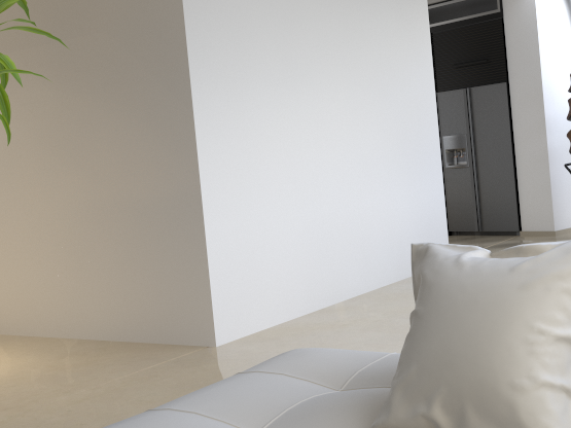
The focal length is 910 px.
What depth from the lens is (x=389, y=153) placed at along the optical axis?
26.7 ft

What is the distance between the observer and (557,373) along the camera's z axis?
6.47 feet

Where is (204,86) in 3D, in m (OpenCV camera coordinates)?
(-0.53, -0.83, 5.94)

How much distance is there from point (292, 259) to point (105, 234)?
4.54ft

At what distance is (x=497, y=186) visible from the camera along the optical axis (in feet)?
36.3

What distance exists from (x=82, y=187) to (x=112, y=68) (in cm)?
90

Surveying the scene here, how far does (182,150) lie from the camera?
5.91 metres

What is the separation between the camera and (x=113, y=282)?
6368 mm

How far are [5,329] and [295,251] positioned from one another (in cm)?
238

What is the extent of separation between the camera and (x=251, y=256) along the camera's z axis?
6.30 meters

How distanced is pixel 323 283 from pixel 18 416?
304 centimetres

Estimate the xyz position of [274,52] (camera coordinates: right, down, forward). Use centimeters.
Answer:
(-8, -118, 665)

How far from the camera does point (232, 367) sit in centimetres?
529

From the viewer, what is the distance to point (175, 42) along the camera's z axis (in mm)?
5853

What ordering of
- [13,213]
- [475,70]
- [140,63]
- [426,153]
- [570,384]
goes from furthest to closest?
[475,70] > [426,153] > [13,213] > [140,63] > [570,384]

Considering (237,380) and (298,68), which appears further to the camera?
(298,68)

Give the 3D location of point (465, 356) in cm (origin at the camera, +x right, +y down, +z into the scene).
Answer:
(39, 31, 205)

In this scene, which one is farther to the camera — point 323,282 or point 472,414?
point 323,282

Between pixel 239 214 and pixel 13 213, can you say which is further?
pixel 13 213

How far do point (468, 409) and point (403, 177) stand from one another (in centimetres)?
639

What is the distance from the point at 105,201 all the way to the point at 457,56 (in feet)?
20.5

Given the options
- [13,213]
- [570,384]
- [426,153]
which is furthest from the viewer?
[426,153]

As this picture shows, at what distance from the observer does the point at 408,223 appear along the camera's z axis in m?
8.39
